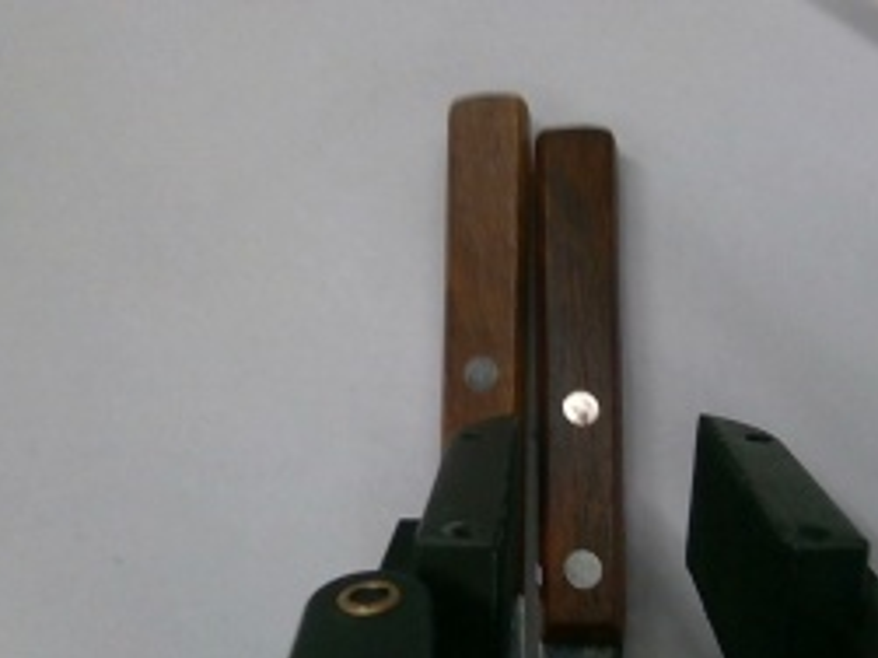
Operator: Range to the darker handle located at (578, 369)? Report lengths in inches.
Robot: 5.0 inches.
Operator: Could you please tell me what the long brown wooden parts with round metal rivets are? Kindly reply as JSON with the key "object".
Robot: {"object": "handles"}
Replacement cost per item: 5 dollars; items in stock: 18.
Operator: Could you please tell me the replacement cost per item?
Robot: 5 dollars
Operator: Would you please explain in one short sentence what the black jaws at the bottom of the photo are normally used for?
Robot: They are normally used for gripping and picking up objects.
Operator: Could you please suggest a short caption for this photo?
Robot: Two wooden handles near a black gripper
